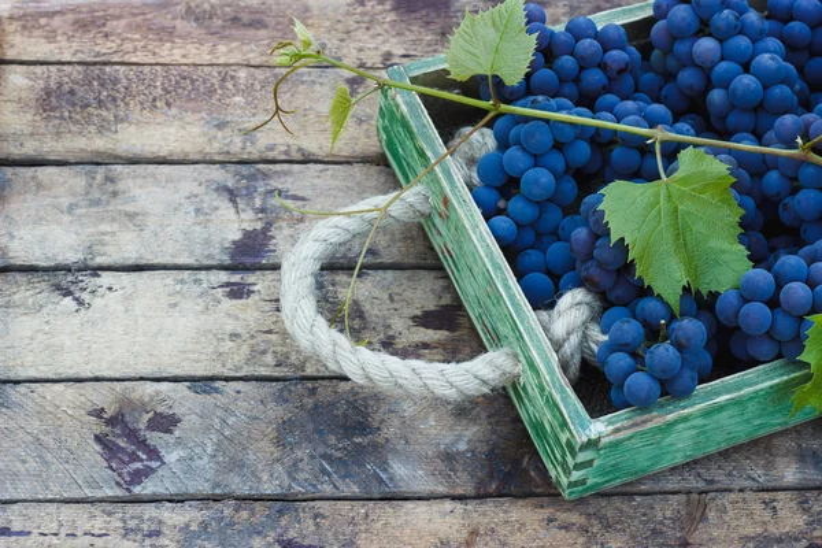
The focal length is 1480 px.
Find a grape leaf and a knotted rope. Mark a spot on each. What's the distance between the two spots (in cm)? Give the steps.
Grape leaf: pixel (681, 228), depth ≈ 76.0 cm
Knotted rope: pixel (419, 373), depth ≈ 77.3 cm
Gap across the image ≈ 15.4 cm
Depth gap = 77.3 - 76.0 = 1.3 cm
Total distance = √(gap across the image² + depth gap²) = √(15.4² + 1.3²) = 15.5 cm
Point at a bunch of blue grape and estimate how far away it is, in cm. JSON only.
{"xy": [654, 352], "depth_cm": 72.7}
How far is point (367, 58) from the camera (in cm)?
100.0
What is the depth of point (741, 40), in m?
0.840
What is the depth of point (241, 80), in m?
0.975
